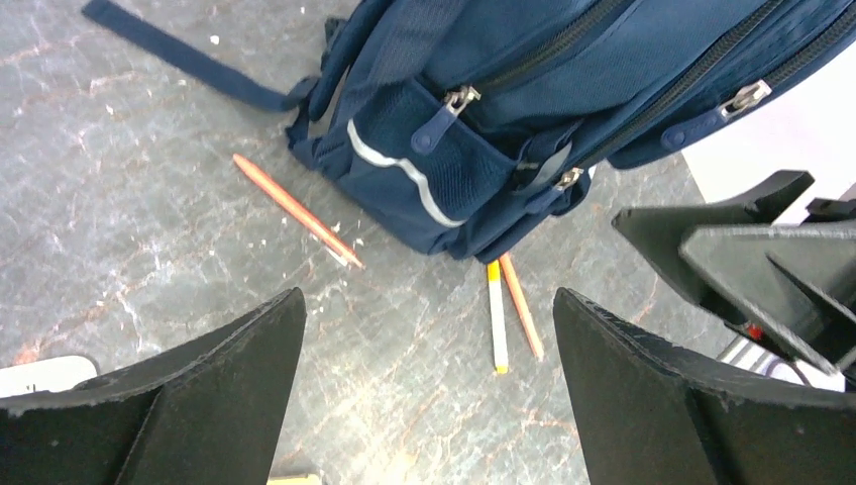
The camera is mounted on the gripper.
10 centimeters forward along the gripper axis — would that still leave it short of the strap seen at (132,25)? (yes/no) Yes
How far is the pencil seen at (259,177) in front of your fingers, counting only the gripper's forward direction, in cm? 20 centimeters
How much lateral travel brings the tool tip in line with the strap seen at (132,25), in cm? Left by 25 centimeters
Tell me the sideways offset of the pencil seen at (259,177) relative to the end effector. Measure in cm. Left by 15 centimeters
